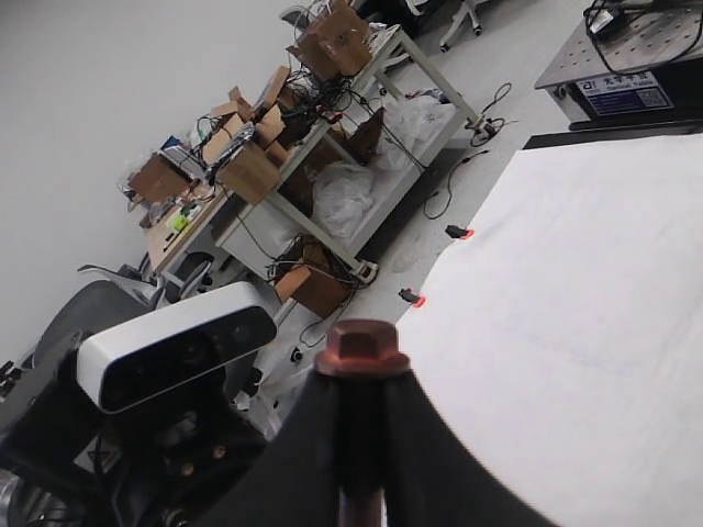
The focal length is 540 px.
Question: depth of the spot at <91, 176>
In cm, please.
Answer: Roughly 412.4 cm.

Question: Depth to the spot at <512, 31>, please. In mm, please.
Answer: Close to 3570 mm.

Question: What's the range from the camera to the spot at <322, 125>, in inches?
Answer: Looks like 96.8 in.

